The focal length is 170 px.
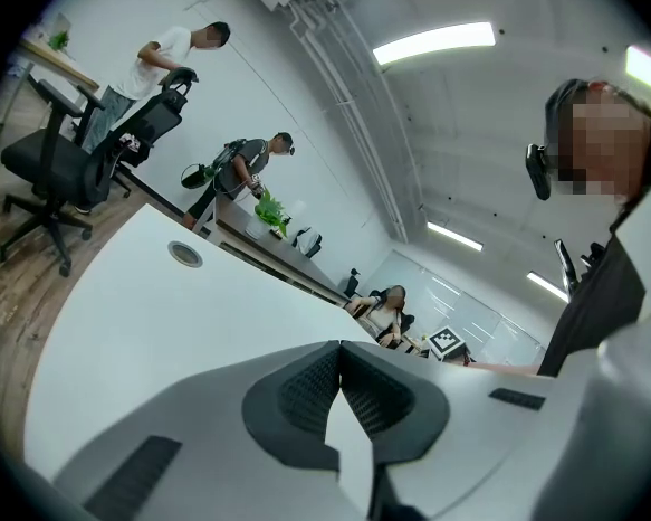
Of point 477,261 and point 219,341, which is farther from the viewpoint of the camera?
point 477,261

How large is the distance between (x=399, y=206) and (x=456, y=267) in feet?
7.16

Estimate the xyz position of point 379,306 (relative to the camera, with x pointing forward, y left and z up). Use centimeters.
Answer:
(182.1, -60.2, -53.0)

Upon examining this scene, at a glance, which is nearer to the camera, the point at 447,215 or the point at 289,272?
the point at 289,272

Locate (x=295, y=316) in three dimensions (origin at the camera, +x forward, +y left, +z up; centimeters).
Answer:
(41.4, 7.7, -14.2)

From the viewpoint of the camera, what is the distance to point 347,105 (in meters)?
2.02

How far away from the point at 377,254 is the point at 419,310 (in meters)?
2.04

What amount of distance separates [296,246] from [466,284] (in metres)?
3.95

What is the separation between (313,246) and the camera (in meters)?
3.25

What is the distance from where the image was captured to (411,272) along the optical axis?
4.20 metres

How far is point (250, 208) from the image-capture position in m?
2.54

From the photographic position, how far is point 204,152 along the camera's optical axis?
1819mm

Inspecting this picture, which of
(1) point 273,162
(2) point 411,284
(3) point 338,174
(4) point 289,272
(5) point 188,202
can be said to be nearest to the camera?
(4) point 289,272

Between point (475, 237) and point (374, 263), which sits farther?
point (374, 263)

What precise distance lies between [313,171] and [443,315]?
4.14 meters

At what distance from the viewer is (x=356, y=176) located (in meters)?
3.38

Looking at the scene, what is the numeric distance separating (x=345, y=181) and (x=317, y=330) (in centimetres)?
342.2

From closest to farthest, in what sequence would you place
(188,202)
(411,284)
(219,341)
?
(219,341)
(188,202)
(411,284)

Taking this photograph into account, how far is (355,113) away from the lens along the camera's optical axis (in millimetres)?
2028

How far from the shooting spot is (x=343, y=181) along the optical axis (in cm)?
327.1

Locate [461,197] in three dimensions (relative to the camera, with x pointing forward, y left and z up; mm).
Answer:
(2952, -3011, 1408)

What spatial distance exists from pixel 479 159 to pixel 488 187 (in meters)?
0.62

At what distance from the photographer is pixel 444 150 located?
2.41 m
